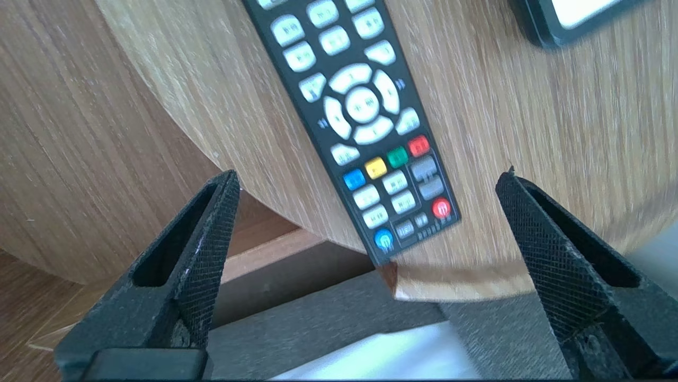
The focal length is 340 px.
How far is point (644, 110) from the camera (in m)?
0.19
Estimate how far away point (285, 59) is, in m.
0.13
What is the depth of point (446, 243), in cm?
18.8
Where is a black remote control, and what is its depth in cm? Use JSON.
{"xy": [328, 37], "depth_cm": 13.0}
